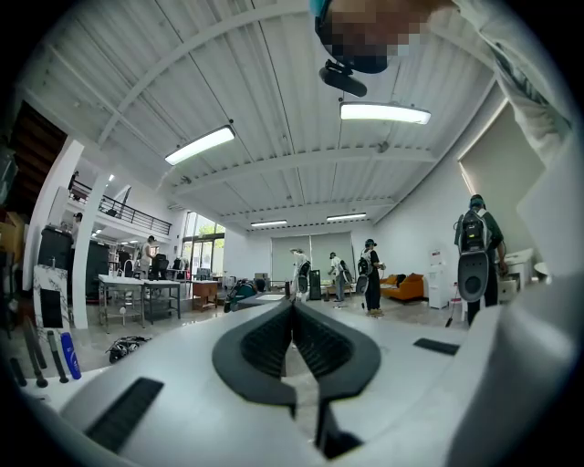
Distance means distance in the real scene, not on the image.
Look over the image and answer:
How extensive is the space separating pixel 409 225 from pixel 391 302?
2.178 meters

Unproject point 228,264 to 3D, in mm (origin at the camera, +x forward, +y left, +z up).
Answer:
(5389, 2574, -1337)

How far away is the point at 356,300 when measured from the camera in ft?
12.568

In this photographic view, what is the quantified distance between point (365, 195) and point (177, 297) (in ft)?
17.323

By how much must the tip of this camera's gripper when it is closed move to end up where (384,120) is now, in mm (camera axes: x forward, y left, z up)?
(1287, -1331, 1652)

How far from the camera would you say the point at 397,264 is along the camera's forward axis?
147.70 inches

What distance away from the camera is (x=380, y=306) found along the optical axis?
2704mm

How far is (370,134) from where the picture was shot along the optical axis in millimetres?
1676

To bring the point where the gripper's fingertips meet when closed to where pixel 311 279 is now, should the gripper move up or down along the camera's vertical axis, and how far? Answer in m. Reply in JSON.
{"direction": "down", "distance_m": 1.628}

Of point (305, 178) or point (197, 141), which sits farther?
point (305, 178)

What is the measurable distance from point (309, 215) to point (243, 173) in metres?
2.800

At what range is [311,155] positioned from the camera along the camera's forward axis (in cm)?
208.5

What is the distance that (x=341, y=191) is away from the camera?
3317mm

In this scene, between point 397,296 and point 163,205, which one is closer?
point 397,296

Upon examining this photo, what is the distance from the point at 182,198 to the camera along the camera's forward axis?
2884 millimetres

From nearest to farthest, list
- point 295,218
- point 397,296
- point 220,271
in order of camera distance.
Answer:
point 397,296, point 295,218, point 220,271

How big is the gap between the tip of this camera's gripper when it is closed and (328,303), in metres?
4.564

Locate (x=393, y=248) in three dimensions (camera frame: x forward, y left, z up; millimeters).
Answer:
(3931, -3434, -517)

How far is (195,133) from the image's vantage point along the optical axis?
59.95 inches

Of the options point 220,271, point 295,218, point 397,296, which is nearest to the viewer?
point 397,296

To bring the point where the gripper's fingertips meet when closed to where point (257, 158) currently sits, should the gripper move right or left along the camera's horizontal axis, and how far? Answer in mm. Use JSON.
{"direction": "left", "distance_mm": 576}

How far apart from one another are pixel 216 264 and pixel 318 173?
5242mm

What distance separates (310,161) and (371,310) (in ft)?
10.406

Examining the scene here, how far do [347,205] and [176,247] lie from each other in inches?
289.78

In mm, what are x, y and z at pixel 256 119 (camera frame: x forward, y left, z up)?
(1485, 441, 1510)

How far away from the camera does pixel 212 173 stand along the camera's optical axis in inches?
94.86

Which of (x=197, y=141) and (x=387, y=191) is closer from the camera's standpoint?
(x=197, y=141)
